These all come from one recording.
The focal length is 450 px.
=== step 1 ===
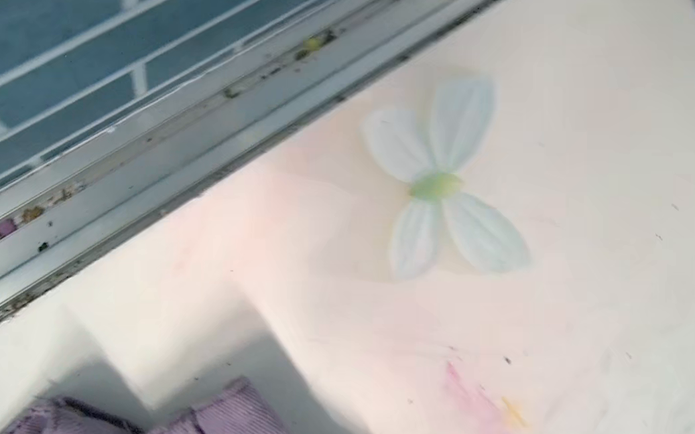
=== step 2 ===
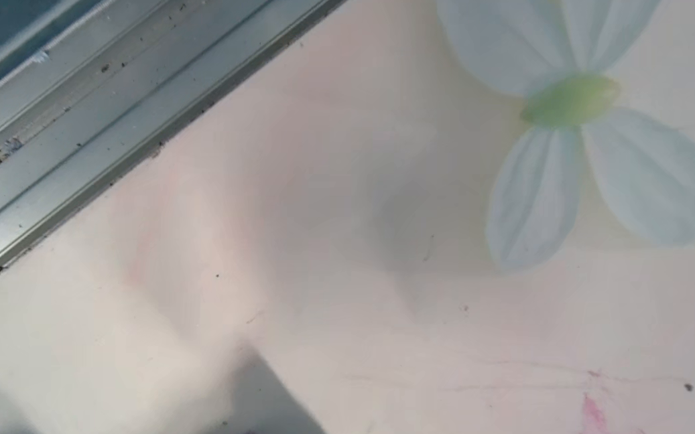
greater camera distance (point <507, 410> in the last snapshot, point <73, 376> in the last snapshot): point <507, 410> in the last snapshot
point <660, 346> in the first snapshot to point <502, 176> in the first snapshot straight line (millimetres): 151
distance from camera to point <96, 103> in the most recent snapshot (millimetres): 161
